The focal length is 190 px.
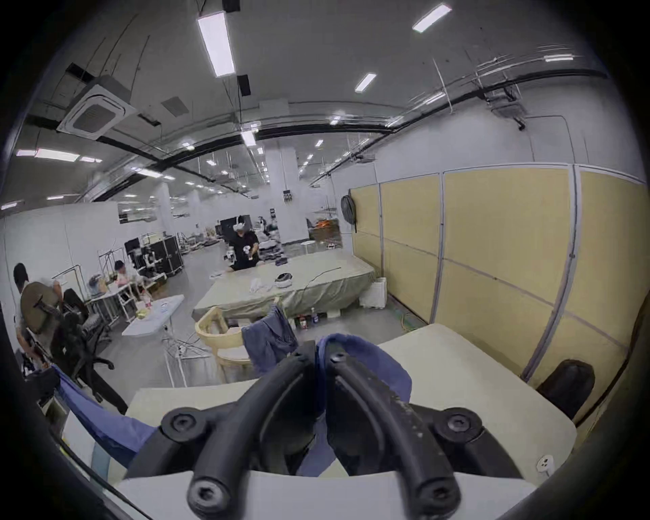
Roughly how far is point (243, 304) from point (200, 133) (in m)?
6.293

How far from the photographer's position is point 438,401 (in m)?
0.551

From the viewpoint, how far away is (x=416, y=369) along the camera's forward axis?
0.744 m

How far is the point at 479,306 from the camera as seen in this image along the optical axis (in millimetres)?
1012

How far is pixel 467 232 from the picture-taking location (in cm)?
106.3

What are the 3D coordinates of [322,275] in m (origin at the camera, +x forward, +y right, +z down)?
(2.052, -0.030, 0.162)

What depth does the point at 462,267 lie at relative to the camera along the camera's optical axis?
45.28 inches

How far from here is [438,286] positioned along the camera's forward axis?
4.671 ft

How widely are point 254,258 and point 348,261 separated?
1466 millimetres

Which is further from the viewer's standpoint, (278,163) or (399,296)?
(278,163)

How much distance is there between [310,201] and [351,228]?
4.092m

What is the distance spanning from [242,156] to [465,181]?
762.5 centimetres

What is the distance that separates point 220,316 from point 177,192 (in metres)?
7.634

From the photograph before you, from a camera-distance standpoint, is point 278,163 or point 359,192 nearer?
point 359,192

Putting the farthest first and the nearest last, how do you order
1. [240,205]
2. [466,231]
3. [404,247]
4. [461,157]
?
[240,205] > [461,157] > [404,247] > [466,231]

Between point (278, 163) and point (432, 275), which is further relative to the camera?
point (278, 163)

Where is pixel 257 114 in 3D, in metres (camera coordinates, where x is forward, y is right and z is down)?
(5.211, -2.377, -5.155)

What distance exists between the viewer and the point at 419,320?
1.745 metres

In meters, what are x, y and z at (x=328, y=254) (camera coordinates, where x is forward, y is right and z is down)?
(2.821, 0.053, -0.086)

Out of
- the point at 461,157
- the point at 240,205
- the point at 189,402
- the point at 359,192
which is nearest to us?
the point at 189,402

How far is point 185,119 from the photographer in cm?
410.7

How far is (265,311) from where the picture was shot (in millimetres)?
1779

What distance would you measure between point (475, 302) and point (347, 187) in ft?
8.971
